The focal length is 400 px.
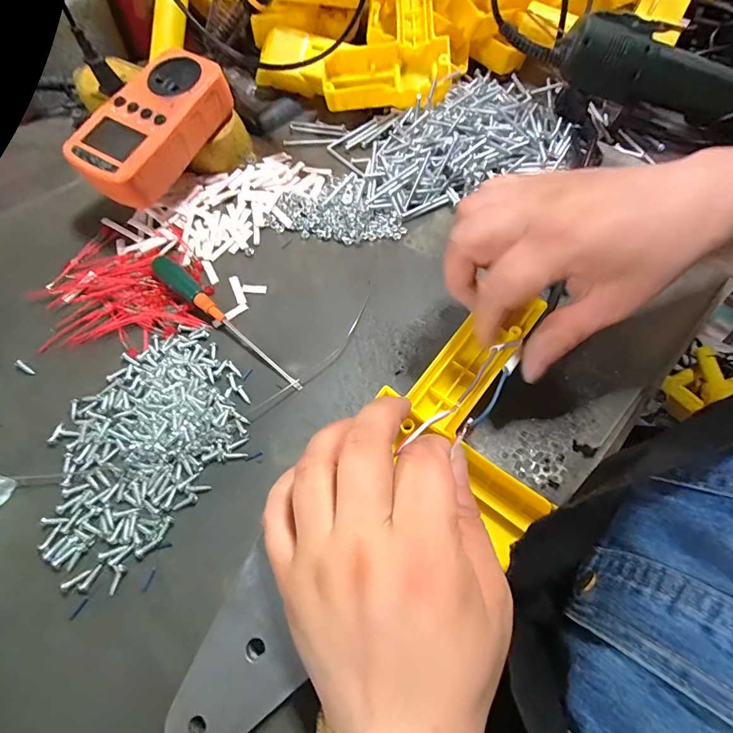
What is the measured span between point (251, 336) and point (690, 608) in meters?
0.261

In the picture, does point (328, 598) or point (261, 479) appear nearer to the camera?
point (328, 598)

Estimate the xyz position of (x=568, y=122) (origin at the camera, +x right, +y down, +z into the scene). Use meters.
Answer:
(0.195, -0.236, 0.389)

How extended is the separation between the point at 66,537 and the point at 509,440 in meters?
0.256

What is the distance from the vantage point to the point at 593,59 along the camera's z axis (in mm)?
342

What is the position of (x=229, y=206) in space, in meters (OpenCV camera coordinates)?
(-0.116, -0.135, 0.341)

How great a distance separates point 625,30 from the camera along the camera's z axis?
332 mm

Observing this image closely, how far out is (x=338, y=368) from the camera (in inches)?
10.62

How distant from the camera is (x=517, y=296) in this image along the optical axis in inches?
7.58

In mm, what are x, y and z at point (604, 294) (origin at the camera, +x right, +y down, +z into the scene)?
(114, -35, 192)

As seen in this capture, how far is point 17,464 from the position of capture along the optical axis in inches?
9.34

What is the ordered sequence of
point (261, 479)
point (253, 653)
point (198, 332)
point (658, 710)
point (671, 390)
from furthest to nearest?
point (671, 390), point (198, 332), point (261, 479), point (253, 653), point (658, 710)

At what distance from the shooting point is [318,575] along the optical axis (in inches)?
5.91

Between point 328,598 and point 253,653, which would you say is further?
point 253,653

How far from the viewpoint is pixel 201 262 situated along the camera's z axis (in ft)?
1.026

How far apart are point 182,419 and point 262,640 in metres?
0.128

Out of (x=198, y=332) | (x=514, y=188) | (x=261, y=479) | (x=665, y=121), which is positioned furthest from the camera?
(x=665, y=121)

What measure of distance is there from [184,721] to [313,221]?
12.51 inches

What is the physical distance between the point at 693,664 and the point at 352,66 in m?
0.473

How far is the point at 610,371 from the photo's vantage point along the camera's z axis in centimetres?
27.0

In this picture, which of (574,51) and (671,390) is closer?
(574,51)

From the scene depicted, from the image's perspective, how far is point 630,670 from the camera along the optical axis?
0.146 m

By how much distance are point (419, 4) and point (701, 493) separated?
44.9 cm
